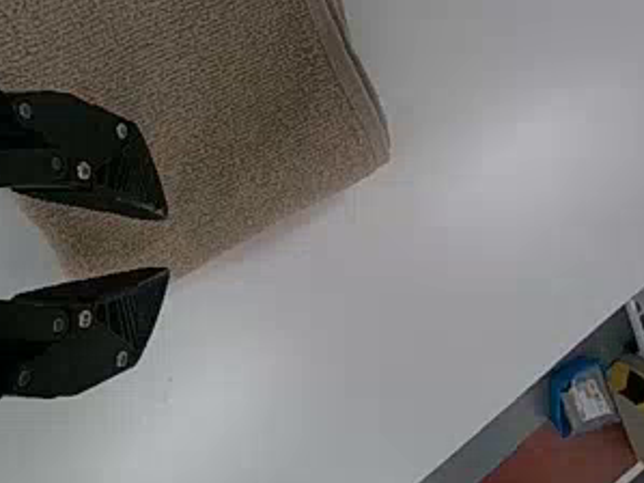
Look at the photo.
What distance separates the point at (606, 440) from the camera, in cm?
220.6 centimeters

distance camera the point at (343, 274)
Answer in cm.
31.6 centimeters

How far does the point at (500, 302) lie from the point of view of this shot, in cm?
38.2 centimeters

Could you estimate how far the point at (203, 44) is from the camera, in cm?
20.9 centimeters

How far into the scene is the point at (82, 24), counting from the camera, in cm?
19.2 centimeters

Tell me the distance from the viewpoint to the point at (354, 399). Answer in cm.
36.2 centimeters

Say the depth of the point at (582, 246). Answer in cm.
39.4 centimeters

